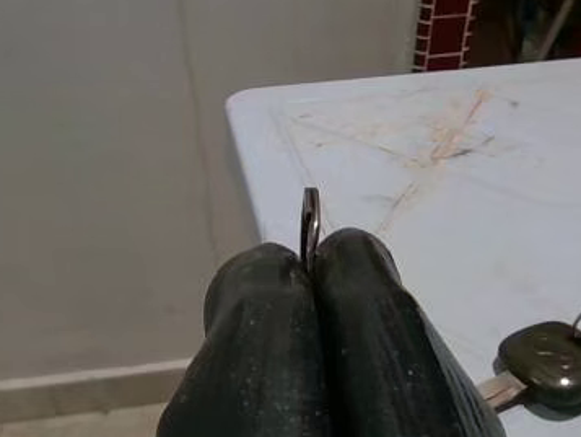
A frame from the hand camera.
distance from the surface at column 52, row 372 to the surface at column 301, row 291 is roughly 1.07m
From the viewpoint of this photo, the surface at column 552, row 369 is 0.22m away.
Depth-wise, of the surface at column 264, row 304 and the surface at column 0, row 431, the nearer is the surface at column 264, row 304.
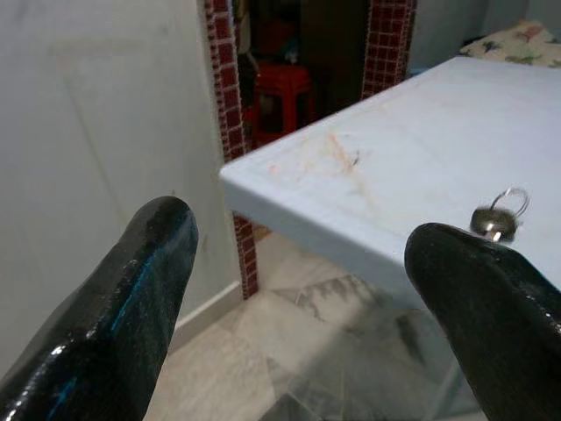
distance from the surface at column 536, row 227 to the key at column 497, row 220 is roughly 0.04m
From the viewpoint of this photo, the key at column 497, row 220 is 0.30m away.
Depth-wise, of the surface at column 291, row 331 and the surface at column 536, row 227, the nearer is the surface at column 536, row 227.
